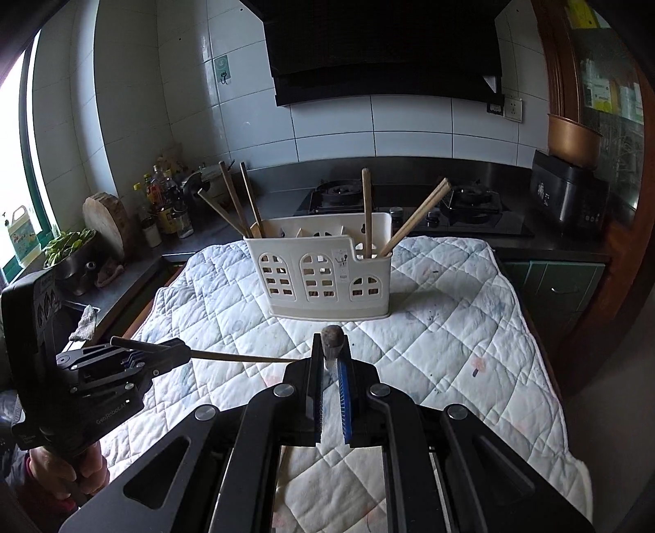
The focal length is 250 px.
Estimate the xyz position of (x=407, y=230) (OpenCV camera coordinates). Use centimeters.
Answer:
(9.5, -5.8, 28.2)

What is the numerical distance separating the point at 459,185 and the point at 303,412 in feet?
3.035

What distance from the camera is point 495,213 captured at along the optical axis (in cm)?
67.3

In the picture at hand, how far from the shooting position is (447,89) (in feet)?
2.153

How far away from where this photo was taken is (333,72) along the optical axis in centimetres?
70.6

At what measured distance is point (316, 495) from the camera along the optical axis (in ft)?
0.604

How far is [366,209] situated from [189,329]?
14.43 inches

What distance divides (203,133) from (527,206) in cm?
145.8

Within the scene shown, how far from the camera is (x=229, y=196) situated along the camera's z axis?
0.998 m

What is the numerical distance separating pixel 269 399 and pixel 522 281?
30.09 inches

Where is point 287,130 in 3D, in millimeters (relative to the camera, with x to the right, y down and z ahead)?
(-168, -636, 936)

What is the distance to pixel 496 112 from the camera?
0.697 metres

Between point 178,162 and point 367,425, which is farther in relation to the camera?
point 178,162

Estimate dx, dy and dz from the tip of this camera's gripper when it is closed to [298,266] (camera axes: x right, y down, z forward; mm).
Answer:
(-38, -54, 204)

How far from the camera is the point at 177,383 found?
0.309 m

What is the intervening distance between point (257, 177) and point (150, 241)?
1.813ft

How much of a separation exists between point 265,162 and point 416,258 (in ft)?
2.847

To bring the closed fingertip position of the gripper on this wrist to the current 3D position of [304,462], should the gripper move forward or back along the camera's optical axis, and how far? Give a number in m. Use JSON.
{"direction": "forward", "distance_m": 0.087}

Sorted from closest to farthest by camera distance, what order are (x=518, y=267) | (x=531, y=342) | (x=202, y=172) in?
(x=531, y=342)
(x=518, y=267)
(x=202, y=172)

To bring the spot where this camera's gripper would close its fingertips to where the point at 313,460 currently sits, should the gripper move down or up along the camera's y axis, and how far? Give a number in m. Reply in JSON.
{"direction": "down", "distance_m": 0.155}

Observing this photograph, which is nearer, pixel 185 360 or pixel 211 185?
pixel 185 360

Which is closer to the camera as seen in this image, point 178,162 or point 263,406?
point 263,406

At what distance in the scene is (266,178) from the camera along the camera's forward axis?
41.60 inches

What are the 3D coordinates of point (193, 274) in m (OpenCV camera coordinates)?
(-0.323, -0.011, 0.552)

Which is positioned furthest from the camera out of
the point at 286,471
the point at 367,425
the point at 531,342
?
the point at 531,342

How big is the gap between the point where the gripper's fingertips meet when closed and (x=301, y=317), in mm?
270

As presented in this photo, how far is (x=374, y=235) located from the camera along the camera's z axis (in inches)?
13.87
